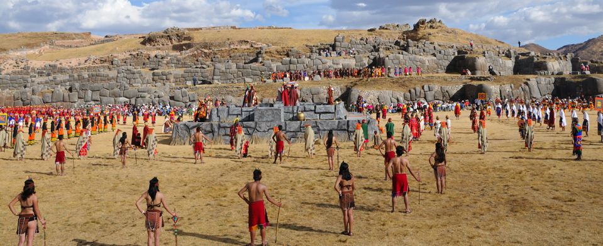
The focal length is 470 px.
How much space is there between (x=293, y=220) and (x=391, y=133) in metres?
4.30

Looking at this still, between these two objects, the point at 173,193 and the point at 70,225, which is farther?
the point at 173,193

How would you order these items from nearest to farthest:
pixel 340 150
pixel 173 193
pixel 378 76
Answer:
pixel 173 193, pixel 340 150, pixel 378 76

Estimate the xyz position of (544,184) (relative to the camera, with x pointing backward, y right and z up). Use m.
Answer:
(-11.87, 6.18, -1.55)

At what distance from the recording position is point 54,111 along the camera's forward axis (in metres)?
40.4

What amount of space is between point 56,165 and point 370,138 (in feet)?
40.9

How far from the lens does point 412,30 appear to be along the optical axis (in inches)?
3093

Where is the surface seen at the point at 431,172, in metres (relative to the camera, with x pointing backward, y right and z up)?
(-14.07, 3.93, -1.50)

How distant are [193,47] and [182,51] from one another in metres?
4.49

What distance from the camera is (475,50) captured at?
60.2 metres

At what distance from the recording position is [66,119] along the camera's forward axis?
91.8ft

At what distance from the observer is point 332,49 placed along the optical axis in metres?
59.7

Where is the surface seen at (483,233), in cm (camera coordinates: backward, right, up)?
(-826, 322, -196)

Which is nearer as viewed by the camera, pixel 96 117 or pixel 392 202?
pixel 392 202

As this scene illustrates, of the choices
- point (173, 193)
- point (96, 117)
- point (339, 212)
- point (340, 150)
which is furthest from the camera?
point (96, 117)

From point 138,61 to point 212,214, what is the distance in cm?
5736

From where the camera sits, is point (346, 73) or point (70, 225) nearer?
point (70, 225)

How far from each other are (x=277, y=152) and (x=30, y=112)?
30.3m

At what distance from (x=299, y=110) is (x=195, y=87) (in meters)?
28.9

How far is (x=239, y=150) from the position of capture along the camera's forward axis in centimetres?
1758

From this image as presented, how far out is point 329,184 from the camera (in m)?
12.8

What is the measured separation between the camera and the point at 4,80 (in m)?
52.5

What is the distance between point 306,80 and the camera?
162 feet
